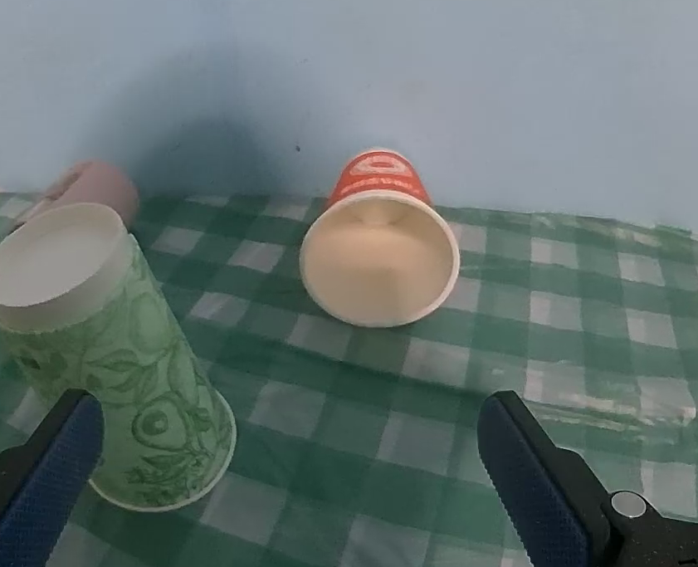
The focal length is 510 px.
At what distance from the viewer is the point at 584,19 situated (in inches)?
10.70

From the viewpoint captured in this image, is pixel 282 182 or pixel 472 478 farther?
pixel 282 182

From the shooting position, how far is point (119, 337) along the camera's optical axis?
165 mm

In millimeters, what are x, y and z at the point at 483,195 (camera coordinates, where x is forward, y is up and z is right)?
(380, 66, 104)

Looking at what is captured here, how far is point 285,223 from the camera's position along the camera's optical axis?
38.9 centimetres

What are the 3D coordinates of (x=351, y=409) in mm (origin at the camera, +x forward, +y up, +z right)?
(265, -66, 2)

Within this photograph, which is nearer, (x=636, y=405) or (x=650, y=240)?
(x=636, y=405)

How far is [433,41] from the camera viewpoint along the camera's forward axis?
30.7cm

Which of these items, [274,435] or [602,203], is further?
[602,203]

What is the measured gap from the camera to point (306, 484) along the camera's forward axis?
9.17 inches

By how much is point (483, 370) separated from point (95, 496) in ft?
0.72

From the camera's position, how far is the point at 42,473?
2.96 inches

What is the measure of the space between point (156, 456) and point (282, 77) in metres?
0.27

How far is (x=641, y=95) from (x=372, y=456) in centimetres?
28.9

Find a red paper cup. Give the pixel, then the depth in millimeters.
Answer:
(380, 254), 323 millimeters

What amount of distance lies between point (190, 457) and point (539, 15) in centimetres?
32.0

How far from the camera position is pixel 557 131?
0.33m

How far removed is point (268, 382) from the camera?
0.28m
